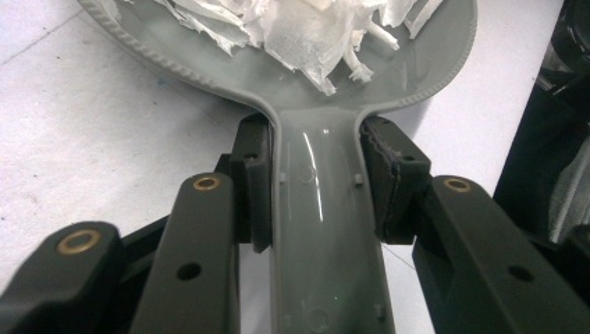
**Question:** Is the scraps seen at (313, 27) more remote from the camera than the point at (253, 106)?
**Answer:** Yes

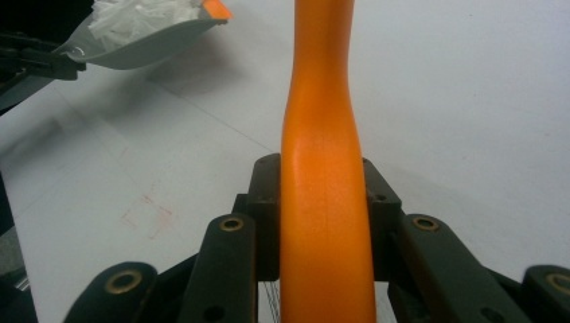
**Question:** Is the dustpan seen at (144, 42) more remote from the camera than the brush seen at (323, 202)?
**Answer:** Yes

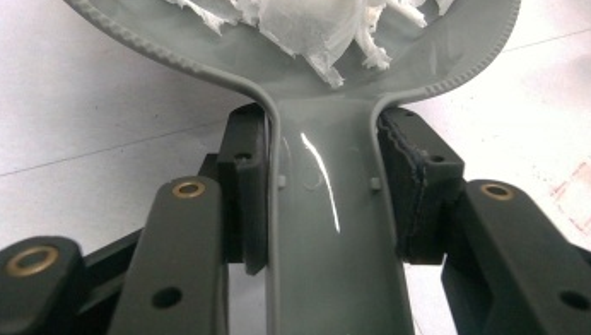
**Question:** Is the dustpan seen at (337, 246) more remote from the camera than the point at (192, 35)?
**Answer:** No

